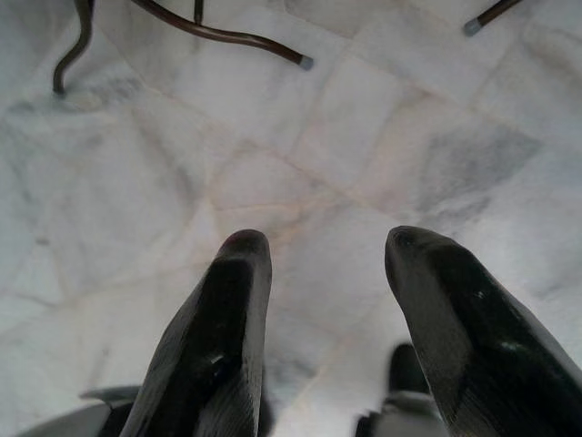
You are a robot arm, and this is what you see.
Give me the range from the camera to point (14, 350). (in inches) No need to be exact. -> 33 inches
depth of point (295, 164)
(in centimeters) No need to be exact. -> 74 centimeters
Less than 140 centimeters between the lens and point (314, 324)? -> yep
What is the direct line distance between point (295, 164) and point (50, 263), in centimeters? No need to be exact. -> 62 centimeters
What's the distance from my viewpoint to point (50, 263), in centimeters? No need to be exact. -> 86 centimeters
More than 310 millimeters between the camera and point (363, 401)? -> yep
